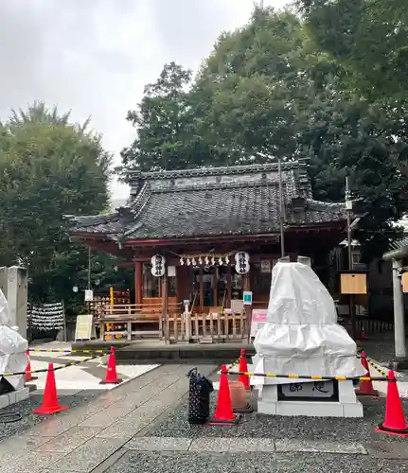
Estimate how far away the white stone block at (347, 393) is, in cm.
665.6
